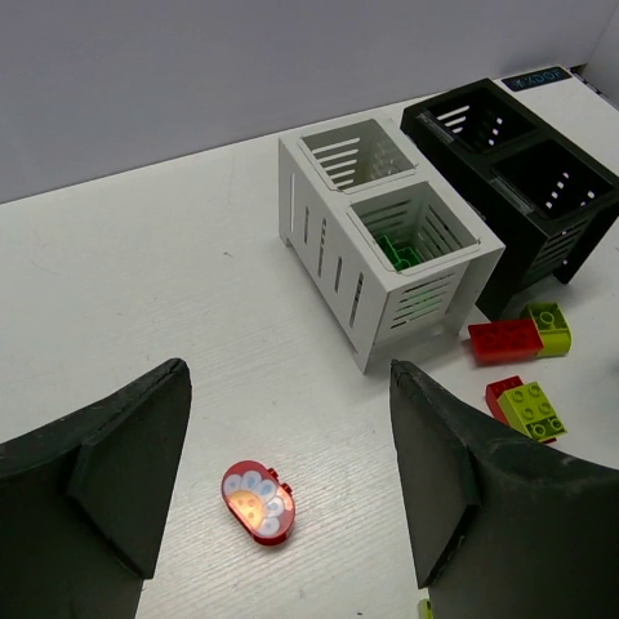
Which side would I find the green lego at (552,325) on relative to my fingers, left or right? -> Right.
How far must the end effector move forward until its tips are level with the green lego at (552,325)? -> 22 cm.
